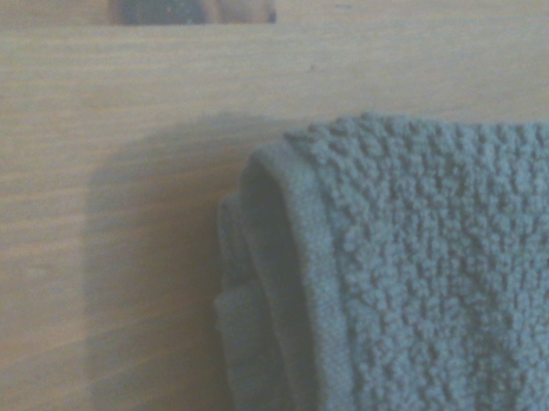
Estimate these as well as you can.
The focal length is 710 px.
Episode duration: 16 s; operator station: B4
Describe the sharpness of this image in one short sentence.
The image is soft and slightly blurry, with a hazy, low-contrast look.
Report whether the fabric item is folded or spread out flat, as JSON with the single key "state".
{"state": "folded"}
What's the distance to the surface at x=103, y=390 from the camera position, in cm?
12 cm
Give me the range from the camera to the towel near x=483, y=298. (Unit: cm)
13 cm
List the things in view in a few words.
Folded towel, wooden surface, part of a dark object
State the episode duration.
16 s
